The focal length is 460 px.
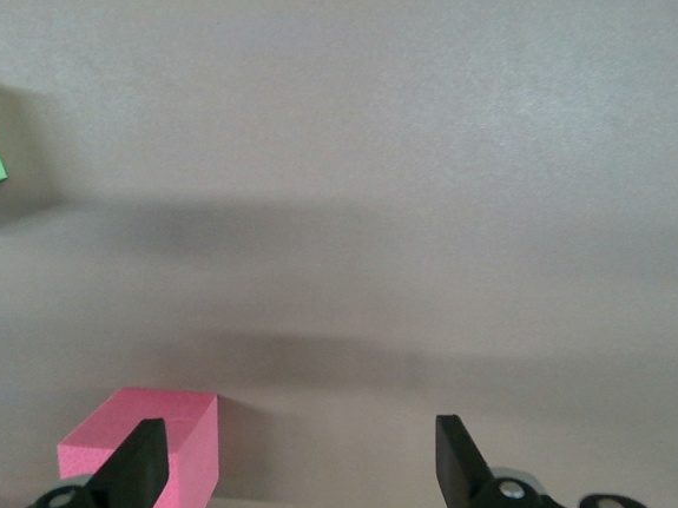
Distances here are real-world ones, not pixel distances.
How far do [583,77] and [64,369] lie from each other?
33.2 centimetres

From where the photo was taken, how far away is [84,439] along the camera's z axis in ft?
0.74

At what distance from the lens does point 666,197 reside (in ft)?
0.77

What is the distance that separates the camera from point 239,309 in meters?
0.26

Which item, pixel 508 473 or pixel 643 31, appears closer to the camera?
pixel 643 31

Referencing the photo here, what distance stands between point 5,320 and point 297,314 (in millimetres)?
178

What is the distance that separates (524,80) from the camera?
226 mm

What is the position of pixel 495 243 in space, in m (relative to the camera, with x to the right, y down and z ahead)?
(0.083, -0.006, 0.243)

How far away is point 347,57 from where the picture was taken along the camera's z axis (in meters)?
0.23

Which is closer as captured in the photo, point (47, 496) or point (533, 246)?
point (47, 496)

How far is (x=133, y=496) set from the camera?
4.81 inches

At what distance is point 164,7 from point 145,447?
0.21m

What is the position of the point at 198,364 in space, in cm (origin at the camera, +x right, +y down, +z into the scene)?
(-8.3, 6.6, 26.8)

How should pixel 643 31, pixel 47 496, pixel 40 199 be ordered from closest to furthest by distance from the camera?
pixel 47 496
pixel 643 31
pixel 40 199

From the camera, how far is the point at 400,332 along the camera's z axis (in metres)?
0.26

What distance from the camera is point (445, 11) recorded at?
0.22m

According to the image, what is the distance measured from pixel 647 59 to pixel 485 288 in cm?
13.6

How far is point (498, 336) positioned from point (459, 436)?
0.434 feet

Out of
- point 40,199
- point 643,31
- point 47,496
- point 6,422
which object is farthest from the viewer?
point 6,422

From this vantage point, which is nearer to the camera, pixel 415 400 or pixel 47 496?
pixel 47 496

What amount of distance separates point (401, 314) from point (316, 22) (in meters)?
0.16

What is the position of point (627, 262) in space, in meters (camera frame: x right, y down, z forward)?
(0.153, 0.004, 0.241)

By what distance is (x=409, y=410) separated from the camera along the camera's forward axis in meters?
0.27
